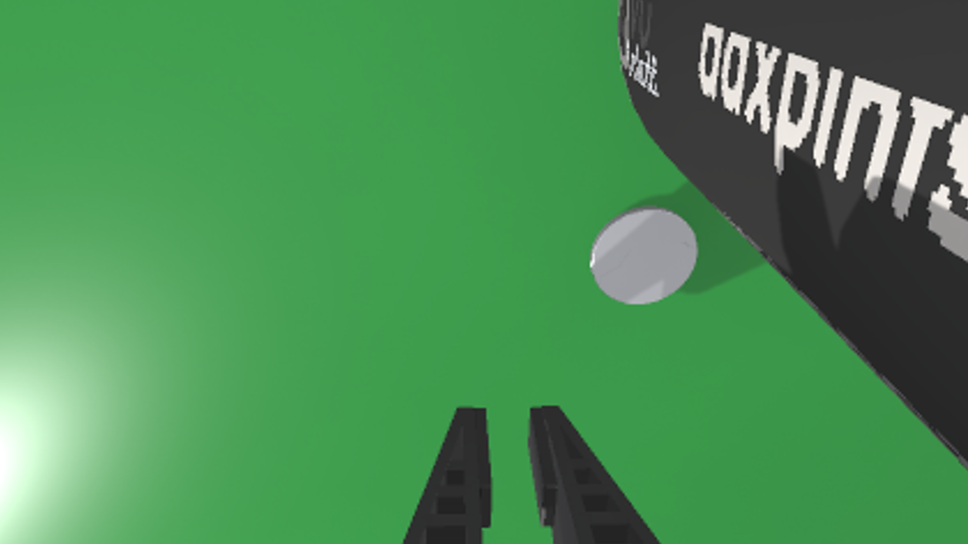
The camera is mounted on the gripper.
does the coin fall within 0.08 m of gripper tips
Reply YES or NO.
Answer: YES
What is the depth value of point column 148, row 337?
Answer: The depth is 0.135 m.
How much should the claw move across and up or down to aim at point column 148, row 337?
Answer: Shift it 0.074 m left and 0.008 m up.
